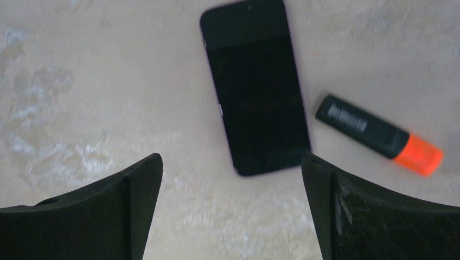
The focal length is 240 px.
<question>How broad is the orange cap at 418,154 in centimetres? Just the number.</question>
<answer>3.3</answer>
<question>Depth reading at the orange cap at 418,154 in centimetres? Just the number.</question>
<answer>19.0</answer>
